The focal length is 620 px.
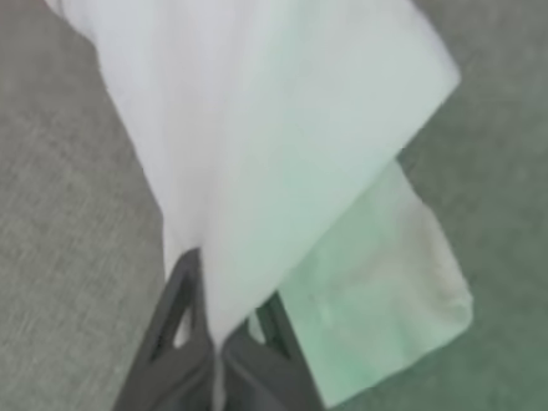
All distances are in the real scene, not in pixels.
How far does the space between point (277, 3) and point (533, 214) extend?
0.061 m

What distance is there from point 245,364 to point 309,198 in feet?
0.095

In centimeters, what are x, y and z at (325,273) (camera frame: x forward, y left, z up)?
(11.0, -0.9, -1.2)

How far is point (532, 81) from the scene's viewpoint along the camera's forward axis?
0.117 metres

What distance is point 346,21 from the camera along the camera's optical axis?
10.0 cm

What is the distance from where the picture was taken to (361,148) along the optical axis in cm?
9.7

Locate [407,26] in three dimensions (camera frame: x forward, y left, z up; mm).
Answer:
(102, -22, 29)

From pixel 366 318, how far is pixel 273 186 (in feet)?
0.110

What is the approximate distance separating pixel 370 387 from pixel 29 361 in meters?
0.074

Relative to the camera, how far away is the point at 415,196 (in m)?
0.118

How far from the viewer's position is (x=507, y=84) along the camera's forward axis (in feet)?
0.385

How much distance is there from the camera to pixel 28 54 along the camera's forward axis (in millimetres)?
132

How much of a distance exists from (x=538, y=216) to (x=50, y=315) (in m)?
0.101

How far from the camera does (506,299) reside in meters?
0.119

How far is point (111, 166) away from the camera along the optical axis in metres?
0.130

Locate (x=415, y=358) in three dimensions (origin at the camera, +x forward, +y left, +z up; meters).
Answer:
(0.121, -0.026, -0.028)

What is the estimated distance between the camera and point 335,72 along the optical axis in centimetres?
9.8

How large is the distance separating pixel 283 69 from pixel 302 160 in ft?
0.047
